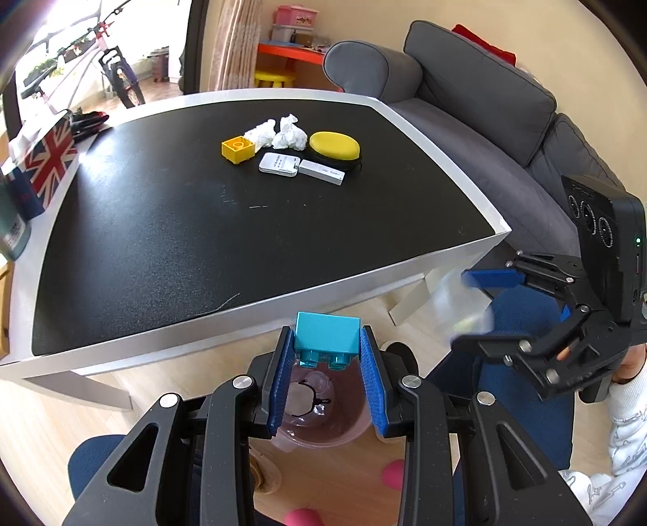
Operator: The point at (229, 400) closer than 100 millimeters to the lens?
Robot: Yes
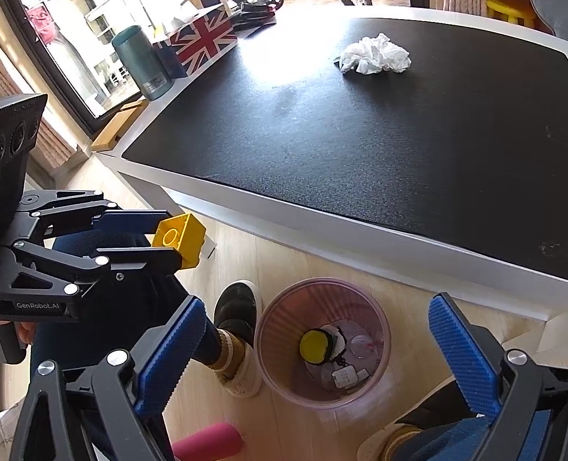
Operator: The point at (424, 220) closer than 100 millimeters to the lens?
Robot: No
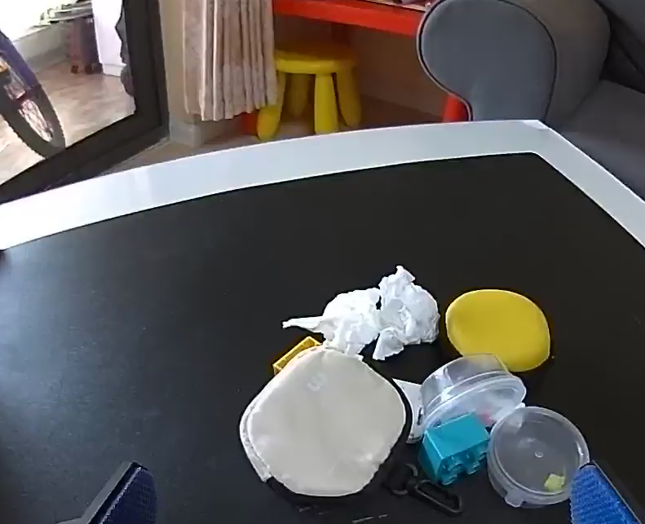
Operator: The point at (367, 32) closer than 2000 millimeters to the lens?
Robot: Yes
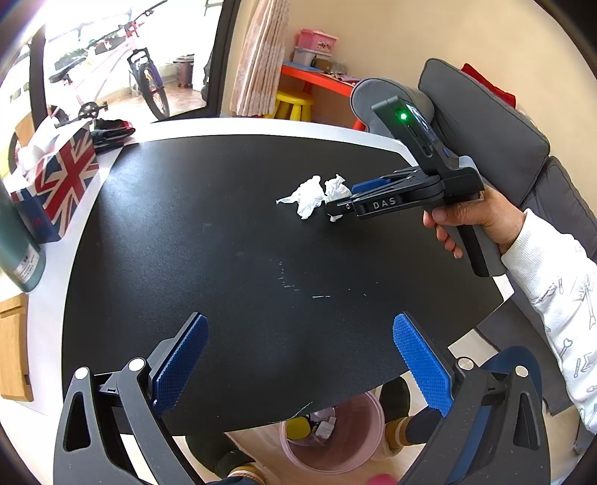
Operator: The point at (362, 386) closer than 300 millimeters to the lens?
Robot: Yes
